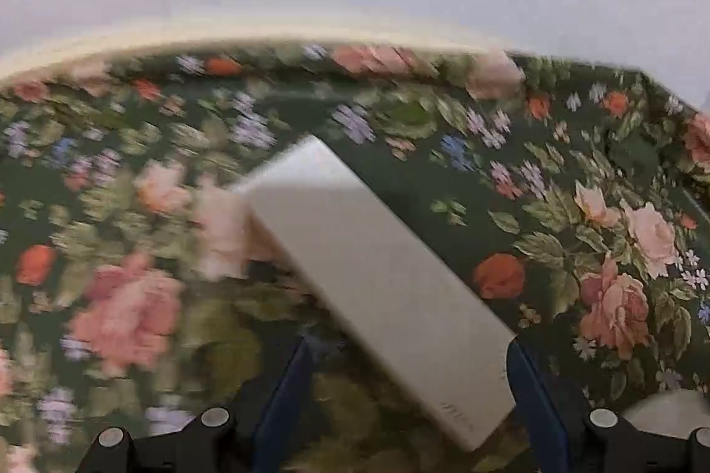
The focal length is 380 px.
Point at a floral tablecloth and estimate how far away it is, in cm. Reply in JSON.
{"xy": [100, 281], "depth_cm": 14.0}
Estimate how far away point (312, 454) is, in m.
0.135
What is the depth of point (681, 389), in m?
0.180
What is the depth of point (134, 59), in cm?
16.1
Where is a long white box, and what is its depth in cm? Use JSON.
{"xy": [378, 281], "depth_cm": 15.5}
